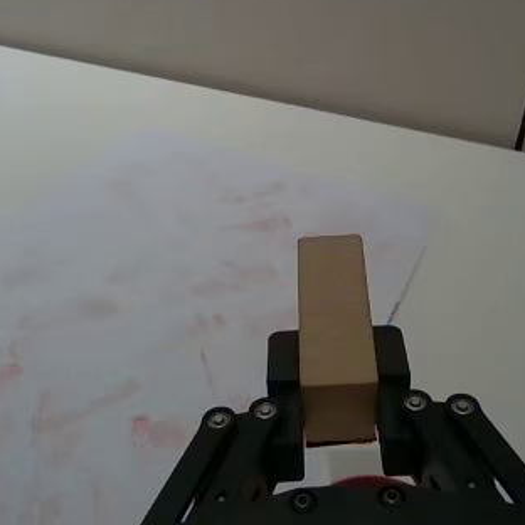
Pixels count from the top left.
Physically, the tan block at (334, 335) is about 52 mm in length.
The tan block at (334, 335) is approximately 19 mm in width.
